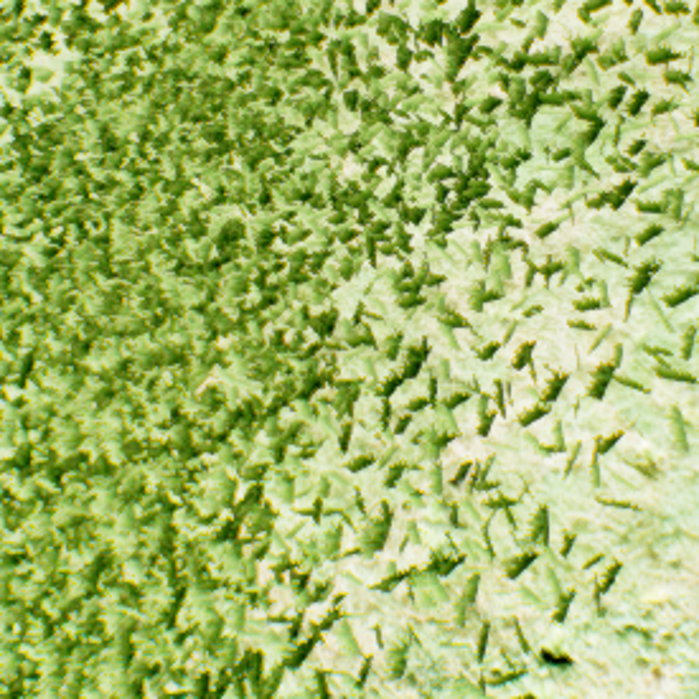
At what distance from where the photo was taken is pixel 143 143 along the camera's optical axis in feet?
12.9

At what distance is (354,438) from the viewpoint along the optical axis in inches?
114

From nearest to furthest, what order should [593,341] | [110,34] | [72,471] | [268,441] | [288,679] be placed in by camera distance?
[593,341], [288,679], [268,441], [72,471], [110,34]

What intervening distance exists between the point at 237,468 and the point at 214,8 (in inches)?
89.5

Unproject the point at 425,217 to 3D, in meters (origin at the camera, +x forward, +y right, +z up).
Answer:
(2.93, 0.28, 0.49)

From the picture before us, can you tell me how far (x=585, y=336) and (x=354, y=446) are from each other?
0.88 meters

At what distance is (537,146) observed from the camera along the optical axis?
271cm

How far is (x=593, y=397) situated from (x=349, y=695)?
114cm

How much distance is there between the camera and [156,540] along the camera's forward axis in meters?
3.24

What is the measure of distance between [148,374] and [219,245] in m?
0.58

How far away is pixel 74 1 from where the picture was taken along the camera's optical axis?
4.84 m

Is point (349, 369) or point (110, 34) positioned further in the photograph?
point (110, 34)

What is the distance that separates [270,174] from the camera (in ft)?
11.0

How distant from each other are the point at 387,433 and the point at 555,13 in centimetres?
160

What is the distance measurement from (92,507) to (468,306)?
1.71 m

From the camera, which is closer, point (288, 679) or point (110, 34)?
point (288, 679)

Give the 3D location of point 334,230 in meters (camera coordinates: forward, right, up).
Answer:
(3.17, -0.05, 0.48)

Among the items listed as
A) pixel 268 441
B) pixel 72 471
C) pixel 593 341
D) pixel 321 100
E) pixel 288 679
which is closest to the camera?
pixel 593 341

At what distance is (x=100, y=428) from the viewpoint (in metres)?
3.53

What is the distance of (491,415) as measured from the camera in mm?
2589

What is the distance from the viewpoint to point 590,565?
2.34m

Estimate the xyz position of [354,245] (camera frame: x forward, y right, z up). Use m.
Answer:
(3.09, 0.03, 0.41)
